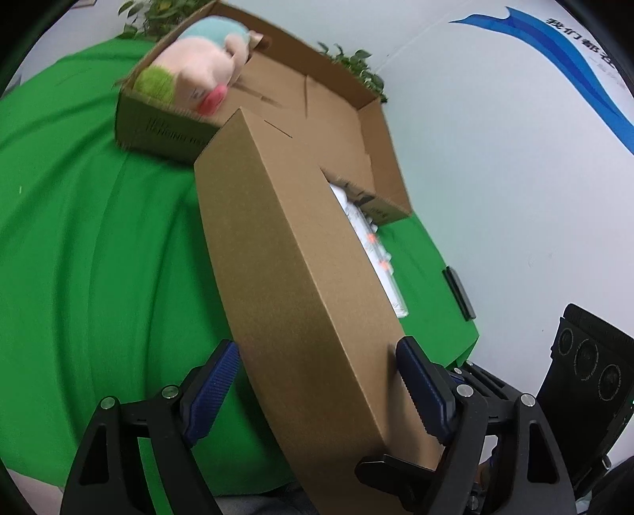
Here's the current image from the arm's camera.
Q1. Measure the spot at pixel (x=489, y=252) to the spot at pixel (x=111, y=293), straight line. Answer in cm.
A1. 84.4 cm

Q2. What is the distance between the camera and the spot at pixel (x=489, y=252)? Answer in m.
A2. 0.619 m

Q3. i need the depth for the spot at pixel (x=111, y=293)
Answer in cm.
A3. 13.1 cm

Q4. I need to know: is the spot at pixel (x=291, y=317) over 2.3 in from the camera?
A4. Yes

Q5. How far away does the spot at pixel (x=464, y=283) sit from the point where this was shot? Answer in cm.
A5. 68.0 cm

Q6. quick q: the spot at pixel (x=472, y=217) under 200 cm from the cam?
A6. Yes

